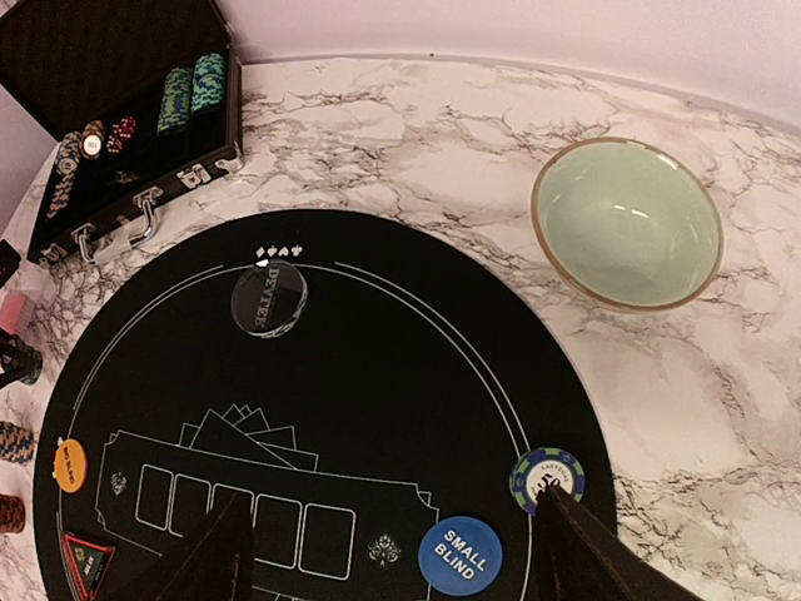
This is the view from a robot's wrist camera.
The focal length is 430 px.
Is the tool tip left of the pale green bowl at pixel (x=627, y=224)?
yes

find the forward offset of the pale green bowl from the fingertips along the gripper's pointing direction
roughly 18.6 cm

